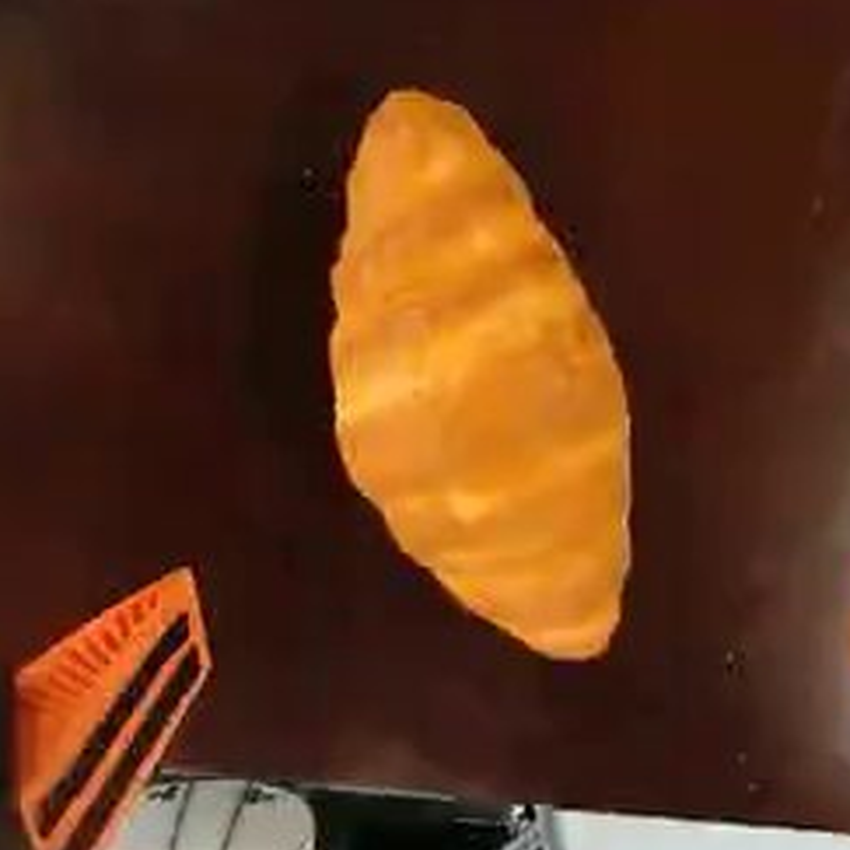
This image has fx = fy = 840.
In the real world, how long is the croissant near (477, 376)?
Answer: 4.5 inches.
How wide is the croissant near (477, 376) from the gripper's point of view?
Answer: 2.6 inches.
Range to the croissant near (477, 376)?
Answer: 7.1 inches.
